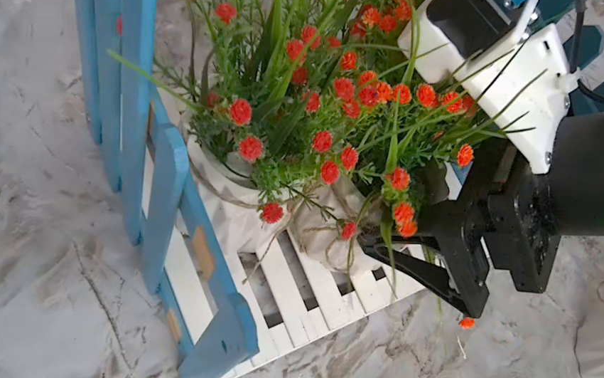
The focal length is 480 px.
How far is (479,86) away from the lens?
214 millimetres

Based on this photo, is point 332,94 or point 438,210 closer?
point 332,94

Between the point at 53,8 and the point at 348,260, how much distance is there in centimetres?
29.6

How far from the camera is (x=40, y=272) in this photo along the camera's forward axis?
30.5cm

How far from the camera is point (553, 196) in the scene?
0.742ft

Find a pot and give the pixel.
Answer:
[319, 245]

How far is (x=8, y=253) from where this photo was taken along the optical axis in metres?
0.304

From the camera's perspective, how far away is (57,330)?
0.962 feet

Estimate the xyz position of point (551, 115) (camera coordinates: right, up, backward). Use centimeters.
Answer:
(11.6, 3.0, -22.9)

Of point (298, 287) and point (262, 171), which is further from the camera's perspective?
point (298, 287)

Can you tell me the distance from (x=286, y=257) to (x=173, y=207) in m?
0.144

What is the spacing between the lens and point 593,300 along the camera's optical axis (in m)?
0.451

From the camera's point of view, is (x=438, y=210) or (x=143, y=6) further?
(x=438, y=210)

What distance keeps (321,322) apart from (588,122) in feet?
0.654

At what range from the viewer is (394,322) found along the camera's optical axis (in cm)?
37.1

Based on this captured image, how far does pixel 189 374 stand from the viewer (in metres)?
0.278

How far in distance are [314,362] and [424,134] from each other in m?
0.183

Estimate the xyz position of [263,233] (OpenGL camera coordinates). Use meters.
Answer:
(-0.025, -0.028, -0.303)
